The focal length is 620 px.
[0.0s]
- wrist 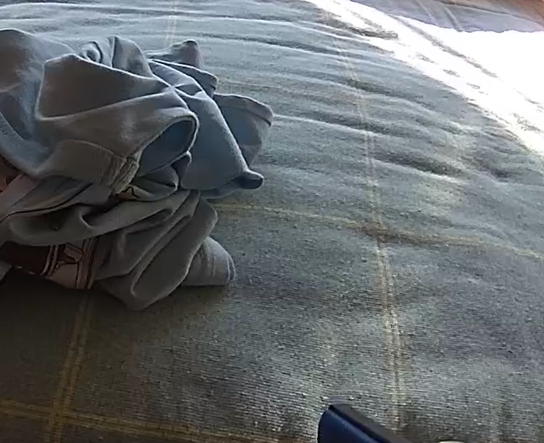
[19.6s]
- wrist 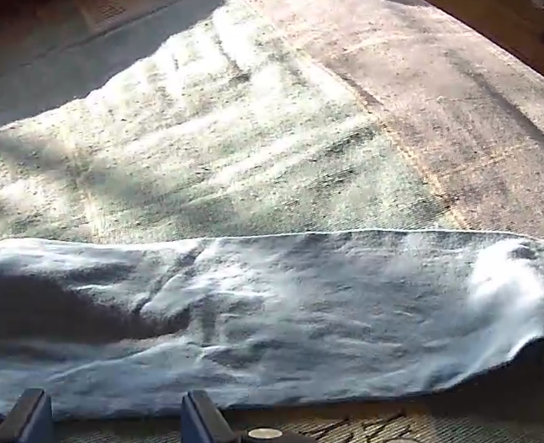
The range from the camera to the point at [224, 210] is 36.0 cm.
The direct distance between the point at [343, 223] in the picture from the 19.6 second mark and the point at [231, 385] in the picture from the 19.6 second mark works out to 11.3 cm.
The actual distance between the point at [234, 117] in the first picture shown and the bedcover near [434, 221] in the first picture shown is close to 14.4 cm.
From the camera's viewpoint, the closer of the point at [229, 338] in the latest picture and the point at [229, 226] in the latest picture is the point at [229, 338] in the latest picture.
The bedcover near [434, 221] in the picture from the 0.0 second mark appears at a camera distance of 40.0 cm.
